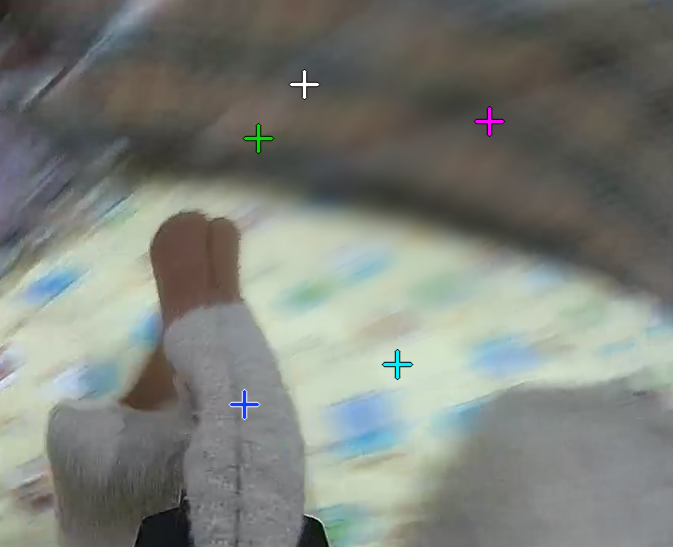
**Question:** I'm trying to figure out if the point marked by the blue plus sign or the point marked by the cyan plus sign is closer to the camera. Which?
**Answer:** the point marked by the blue plus sign

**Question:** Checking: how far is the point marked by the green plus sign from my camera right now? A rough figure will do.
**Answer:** 13 in

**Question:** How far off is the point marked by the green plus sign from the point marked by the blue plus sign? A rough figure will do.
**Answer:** 10 in

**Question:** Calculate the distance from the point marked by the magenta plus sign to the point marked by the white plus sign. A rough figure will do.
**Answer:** 5 in

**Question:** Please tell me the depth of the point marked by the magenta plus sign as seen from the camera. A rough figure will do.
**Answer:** 12 in

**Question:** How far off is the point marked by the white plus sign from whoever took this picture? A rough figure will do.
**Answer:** 12 in

